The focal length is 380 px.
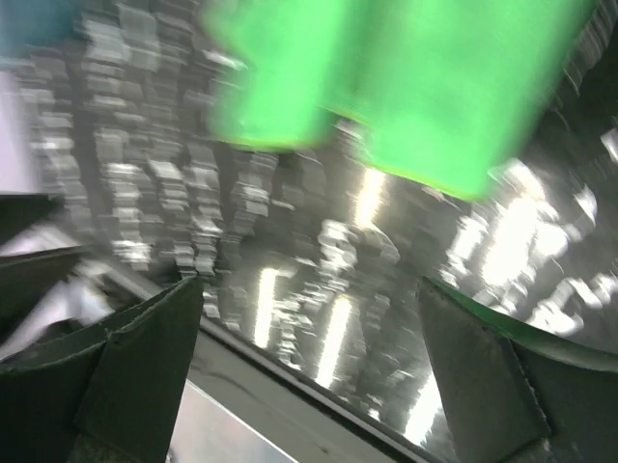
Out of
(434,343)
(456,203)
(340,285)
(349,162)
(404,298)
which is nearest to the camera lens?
(434,343)

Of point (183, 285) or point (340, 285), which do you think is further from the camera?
point (340, 285)

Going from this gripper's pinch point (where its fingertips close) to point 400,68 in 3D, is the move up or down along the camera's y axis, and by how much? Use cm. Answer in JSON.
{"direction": "up", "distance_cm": 11.7}

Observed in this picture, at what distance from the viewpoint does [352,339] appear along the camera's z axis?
369 mm

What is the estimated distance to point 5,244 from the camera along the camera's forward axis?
0.292 m

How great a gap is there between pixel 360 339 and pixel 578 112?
25.1 centimetres

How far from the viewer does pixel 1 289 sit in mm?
229

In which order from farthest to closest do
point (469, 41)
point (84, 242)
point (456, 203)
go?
point (84, 242), point (456, 203), point (469, 41)

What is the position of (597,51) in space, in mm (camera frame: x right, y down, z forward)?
(149, -96, 196)

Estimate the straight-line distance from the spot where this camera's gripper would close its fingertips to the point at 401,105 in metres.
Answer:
0.133

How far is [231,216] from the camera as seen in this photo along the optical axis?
39.4 centimetres

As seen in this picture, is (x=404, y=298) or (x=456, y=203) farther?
(x=404, y=298)

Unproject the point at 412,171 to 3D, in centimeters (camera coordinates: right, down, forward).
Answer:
(6.1, -3.9, 23.1)

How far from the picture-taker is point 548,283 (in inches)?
9.95

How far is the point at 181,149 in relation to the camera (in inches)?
15.51

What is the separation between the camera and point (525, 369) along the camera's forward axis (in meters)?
0.073

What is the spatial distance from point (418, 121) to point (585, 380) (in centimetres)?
18.6

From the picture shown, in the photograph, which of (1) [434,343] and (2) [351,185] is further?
(2) [351,185]

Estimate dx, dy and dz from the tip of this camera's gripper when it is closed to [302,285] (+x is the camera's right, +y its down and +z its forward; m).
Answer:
(-0.008, 0.030, 0.228)

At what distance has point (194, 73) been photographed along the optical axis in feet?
1.131

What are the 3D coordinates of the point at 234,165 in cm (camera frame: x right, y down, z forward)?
(-7.6, -6.7, 36.3)

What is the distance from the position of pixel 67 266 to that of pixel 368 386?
11.42 inches

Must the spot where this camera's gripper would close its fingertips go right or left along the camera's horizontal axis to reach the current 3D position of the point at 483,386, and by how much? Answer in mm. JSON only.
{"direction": "right", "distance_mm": 43}

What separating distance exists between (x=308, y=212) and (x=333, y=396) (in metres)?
0.218

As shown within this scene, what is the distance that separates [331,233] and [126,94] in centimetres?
27.5

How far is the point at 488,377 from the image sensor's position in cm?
8.9

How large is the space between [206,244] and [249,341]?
0.133 metres
